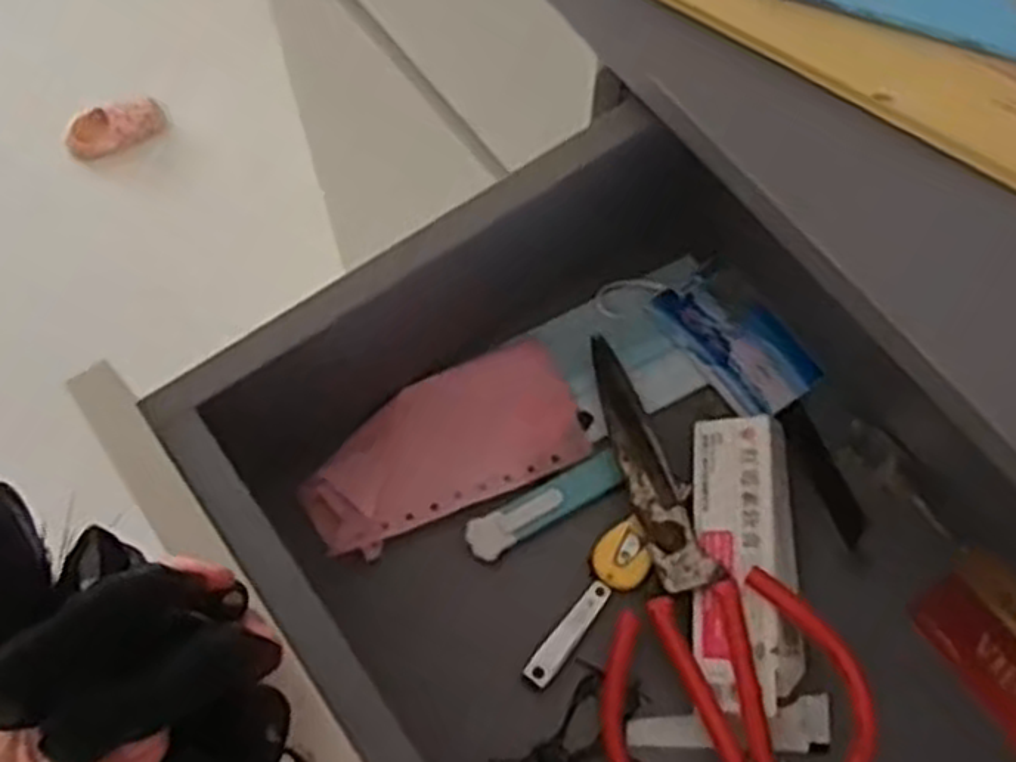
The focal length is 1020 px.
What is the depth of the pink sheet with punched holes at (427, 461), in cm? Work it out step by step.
Edges: (306, 512), (570, 388)
True size across the view ~ 14.2 cm
Apparent size = sqrt((570 - 306)**2 + (512 - 388)**2) = 292 px
Depth = focal length * true size / apparent size = 1020 * 14.2 / 292 = 49.6 cm
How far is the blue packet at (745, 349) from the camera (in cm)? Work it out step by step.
Edges: (667, 289), (782, 410)
True size across the view ~ 8.5 cm
Apparent size = sqrt((782 - 667)**2 + (410 - 289)**2) = 167 px
Depth = focal length * true size / apparent size = 1020 * 8.5 / 167 = 51.9 cm
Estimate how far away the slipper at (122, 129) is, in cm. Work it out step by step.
Edges: (64, 143), (165, 113)
True size across the view ~ 16.5 cm
Apparent size = sqrt((165 - 64)**2 + (143 - 113)**2) = 105 px
Depth = focal length * true size / apparent size = 1020 * 16.5 / 105 = 160.3 cm
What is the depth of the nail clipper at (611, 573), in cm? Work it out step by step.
Edges: (644, 537), (523, 669)
True size across the view ~ 8.1 cm
Apparent size = sqrt((644 - 523)**2 + (669 - 537)**2) = 179 px
Depth = focal length * true size / apparent size = 1020 * 8.1 / 179 = 46.2 cm
